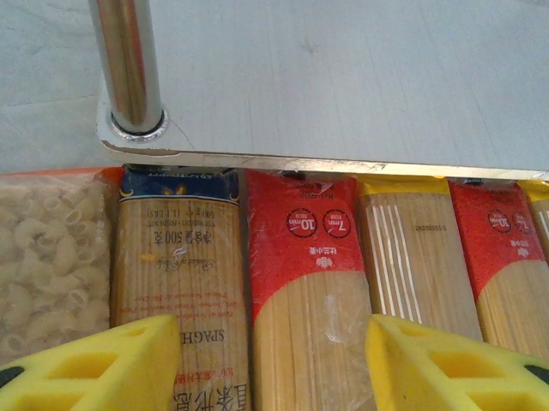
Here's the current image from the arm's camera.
what depth is the spot at pixel (508, 134) at -> 26 centimeters
50 centimeters — is the spot at pixel (395, 24) closer than that to the camera? -> Yep
What distance is the spot at pixel (72, 338) from the camera at? -> 16 centimeters
Guess how far the spot at pixel (109, 26) is from the lens. -> 13 centimeters
is the spot at pixel (229, 110) nearer to camera compared to the spot at pixel (525, 390) -> Nope
how far away is the spot at pixel (274, 395) from the camera in this shot -> 19 centimeters
